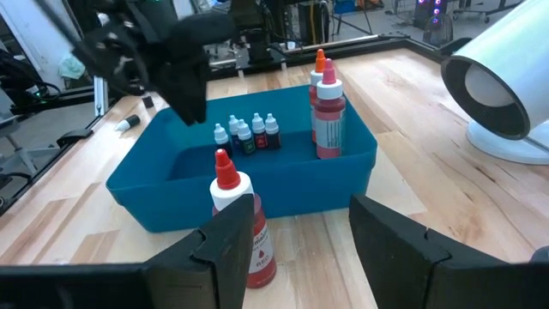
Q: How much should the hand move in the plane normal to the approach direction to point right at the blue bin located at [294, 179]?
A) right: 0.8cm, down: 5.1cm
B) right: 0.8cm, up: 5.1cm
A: A)
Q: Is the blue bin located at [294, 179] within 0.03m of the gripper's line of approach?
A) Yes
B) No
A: B)
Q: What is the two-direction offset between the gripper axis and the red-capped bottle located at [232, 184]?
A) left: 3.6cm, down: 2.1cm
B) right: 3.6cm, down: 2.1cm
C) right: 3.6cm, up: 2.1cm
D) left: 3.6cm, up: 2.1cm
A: A)
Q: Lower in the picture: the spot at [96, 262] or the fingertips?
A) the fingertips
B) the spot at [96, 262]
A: B)
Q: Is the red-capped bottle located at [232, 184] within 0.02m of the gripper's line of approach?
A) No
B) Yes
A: A)
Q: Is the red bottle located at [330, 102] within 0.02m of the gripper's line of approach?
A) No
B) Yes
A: A)
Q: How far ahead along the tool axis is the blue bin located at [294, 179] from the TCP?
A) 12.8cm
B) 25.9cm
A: A)
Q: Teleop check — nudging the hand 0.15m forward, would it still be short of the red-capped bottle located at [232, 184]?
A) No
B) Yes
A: A)
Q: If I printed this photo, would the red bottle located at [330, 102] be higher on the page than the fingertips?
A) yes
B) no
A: A)
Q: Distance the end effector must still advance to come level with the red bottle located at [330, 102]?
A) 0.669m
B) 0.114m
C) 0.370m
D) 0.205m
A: D)
